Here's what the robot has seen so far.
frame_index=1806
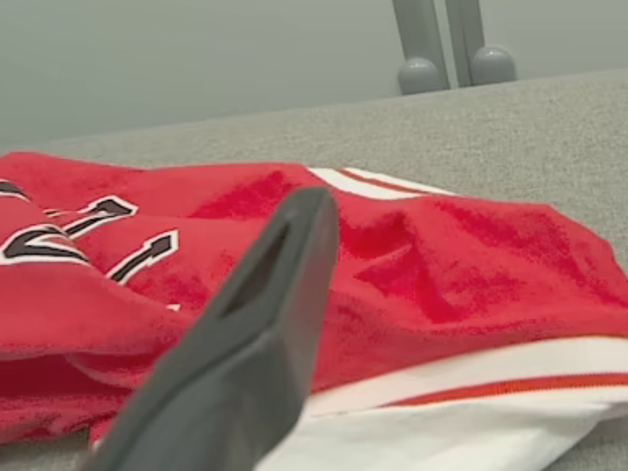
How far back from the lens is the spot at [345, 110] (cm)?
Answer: The spot at [345, 110] sits about 43.3cm away.
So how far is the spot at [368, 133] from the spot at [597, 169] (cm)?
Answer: About 12.3cm.
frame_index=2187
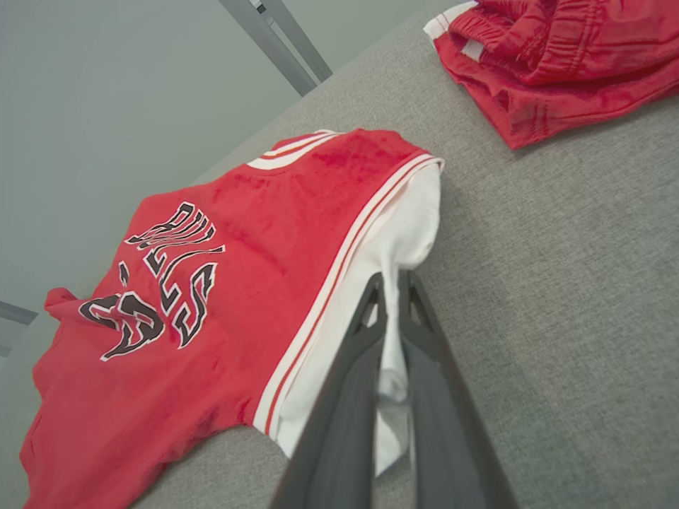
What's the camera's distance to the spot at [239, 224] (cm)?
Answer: I'd estimate 24.1cm.
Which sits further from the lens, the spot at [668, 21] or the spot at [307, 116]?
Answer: The farther one is the spot at [307, 116].
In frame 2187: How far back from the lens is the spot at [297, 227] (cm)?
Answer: The camera is 20.7cm from the spot at [297, 227].
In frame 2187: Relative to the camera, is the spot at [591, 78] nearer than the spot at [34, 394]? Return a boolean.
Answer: true
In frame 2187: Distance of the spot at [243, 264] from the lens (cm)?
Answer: Approximately 22.7cm.
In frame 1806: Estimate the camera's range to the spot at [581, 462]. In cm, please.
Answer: Depth: 21.9cm.
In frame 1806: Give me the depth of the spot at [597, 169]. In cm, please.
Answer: It's about 32.1cm away.
